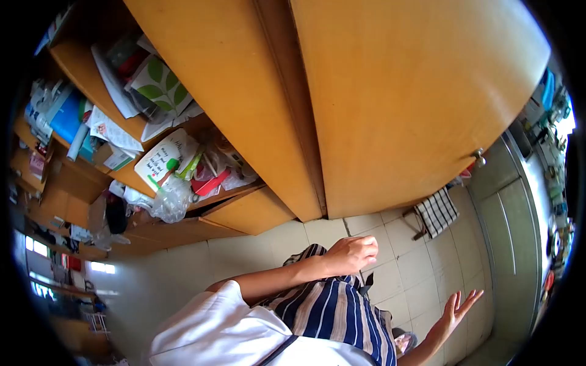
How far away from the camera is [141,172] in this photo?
0.681 meters

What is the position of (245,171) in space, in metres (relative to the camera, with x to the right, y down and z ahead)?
(-0.194, -0.018, 0.751)

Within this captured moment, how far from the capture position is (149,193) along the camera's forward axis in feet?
2.460

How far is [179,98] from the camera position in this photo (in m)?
0.407

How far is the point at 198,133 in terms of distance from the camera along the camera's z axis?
874mm

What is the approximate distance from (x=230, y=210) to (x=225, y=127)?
586 mm

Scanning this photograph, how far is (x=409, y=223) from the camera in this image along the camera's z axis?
49.09 inches

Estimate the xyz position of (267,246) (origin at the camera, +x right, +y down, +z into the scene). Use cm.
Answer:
(-18.7, 52.1, 130.2)

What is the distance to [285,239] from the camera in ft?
4.220

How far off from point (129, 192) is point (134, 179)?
0.263ft

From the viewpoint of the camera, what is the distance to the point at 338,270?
0.326 meters

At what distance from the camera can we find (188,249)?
1.481 metres

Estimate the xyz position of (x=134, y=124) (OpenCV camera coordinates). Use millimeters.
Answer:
(-494, -160, 409)

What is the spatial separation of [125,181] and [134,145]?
1.152ft

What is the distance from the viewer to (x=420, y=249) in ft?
3.720
